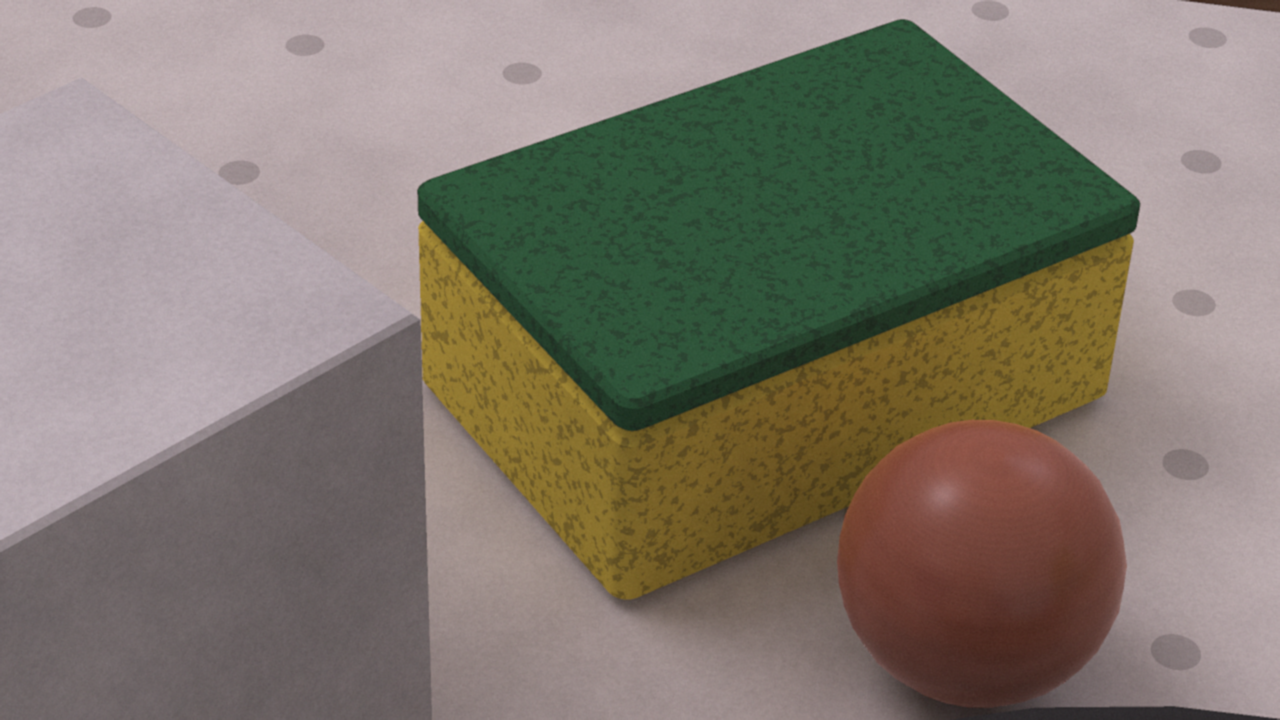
How much distance separates the camera from the sponge seen at x=764, y=296? (in centimeters) Number only.
39.4
What's the range from the camera to the ball seen at x=981, y=563? (in centimeters) Number only.
36.1
Report the depth value at the point at x=586, y=359. (in centimeters) Number only.
38.2
closer one? the point at x=153, y=706 / the point at x=722, y=708
point at x=153, y=706
What's farther from the viewpoint: the point at x=428, y=339 or the point at x=66, y=283?
point at x=428, y=339
The point at x=1033, y=592 — depth? (in centimeters) Number only.
36.2
How much distance separates the camera from the point at x=266, y=138? (in centimeters) Number only.
48.9
